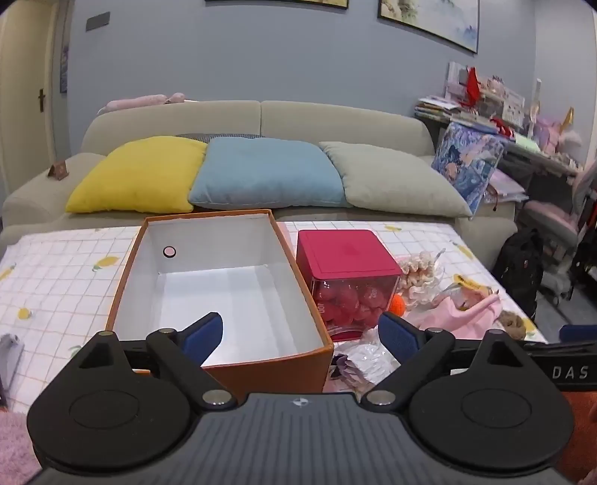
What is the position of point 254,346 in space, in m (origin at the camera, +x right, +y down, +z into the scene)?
(-0.058, 0.138, 0.348)

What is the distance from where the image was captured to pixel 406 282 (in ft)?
1.40

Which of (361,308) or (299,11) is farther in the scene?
(299,11)

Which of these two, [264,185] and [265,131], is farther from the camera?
[265,131]

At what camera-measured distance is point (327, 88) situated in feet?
4.53

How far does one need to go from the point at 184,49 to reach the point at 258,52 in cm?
41.1

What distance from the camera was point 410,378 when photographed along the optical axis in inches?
2.54

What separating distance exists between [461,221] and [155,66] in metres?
1.65

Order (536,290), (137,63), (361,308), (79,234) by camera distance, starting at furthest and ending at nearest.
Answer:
1. (137,63)
2. (536,290)
3. (79,234)
4. (361,308)

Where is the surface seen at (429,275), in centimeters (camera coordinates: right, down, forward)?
(21.4, 5.2, 41.6)

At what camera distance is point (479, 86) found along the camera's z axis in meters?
1.30

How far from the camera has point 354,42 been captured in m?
1.25

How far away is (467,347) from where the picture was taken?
0.265 ft

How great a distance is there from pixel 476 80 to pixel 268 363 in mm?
1954

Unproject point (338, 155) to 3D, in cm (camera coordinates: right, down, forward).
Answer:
(12.8, -28.5, 86.9)

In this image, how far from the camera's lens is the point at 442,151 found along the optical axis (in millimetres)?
1002

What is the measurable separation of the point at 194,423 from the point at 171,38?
5.521 feet

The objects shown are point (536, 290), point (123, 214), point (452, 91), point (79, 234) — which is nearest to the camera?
point (79, 234)

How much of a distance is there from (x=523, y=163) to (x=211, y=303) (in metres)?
1.70

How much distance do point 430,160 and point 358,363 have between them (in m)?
1.36

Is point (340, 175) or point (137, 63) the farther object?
point (137, 63)

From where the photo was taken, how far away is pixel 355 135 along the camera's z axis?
1341 mm

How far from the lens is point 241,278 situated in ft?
1.50
